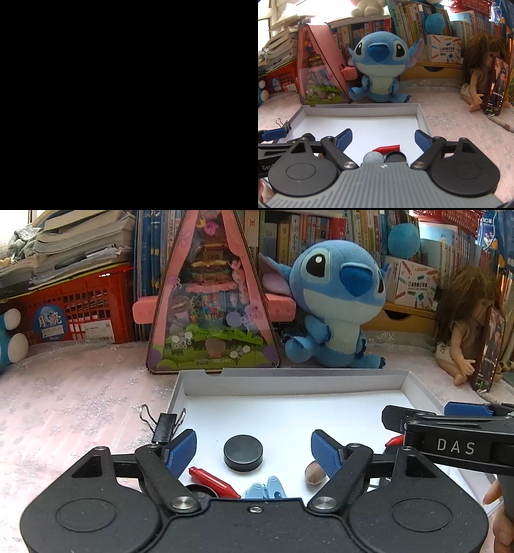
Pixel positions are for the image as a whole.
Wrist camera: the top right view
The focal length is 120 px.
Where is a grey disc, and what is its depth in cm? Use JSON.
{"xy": [373, 156], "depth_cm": 17.1}
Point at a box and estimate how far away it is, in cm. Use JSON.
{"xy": [360, 109], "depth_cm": 26.3}
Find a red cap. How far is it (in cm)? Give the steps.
Location: (387, 148)
Opposite edges: (374, 151), (400, 148)
Apparent span = √((400 − 374)² + (151 − 148)²) = 26 px
Actual span ≈ 4.2 cm
Distance = focal length × actual span / apparent span = 120 × 4.2 / 26 = 19.4 cm
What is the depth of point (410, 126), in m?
0.237
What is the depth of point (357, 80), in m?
0.337
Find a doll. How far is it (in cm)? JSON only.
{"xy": [479, 77], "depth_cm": 27.3}
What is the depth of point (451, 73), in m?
0.363
